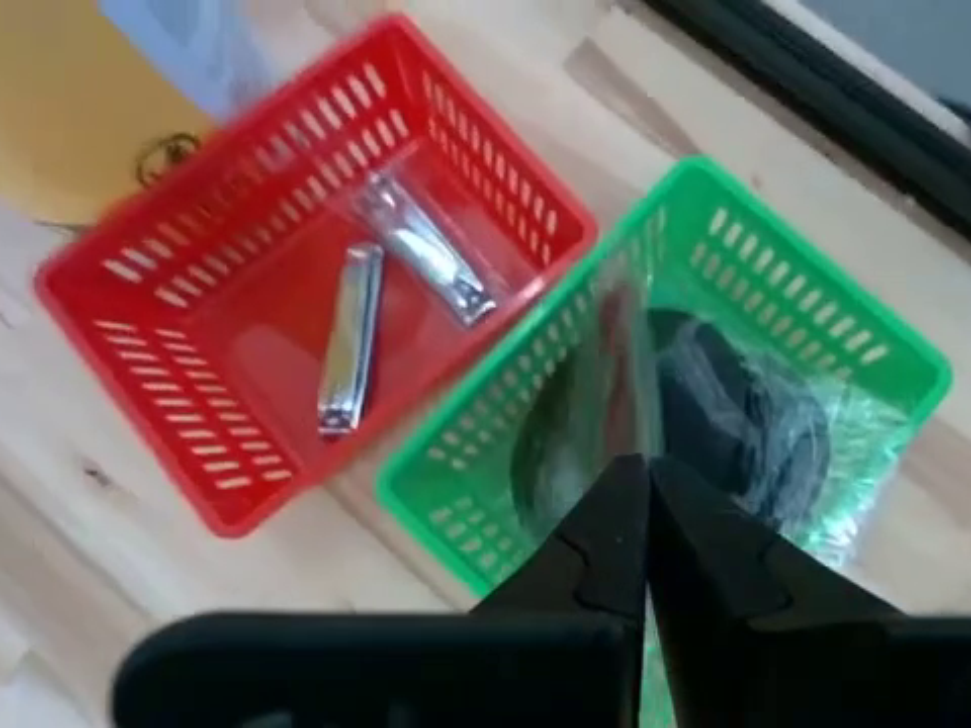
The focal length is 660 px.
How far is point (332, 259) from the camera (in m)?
0.268
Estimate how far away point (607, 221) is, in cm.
27.5
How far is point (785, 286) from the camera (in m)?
0.231
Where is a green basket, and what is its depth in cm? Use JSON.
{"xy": [733, 269], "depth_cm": 24.6}
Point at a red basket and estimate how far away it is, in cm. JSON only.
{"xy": [189, 294], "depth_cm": 25.6}
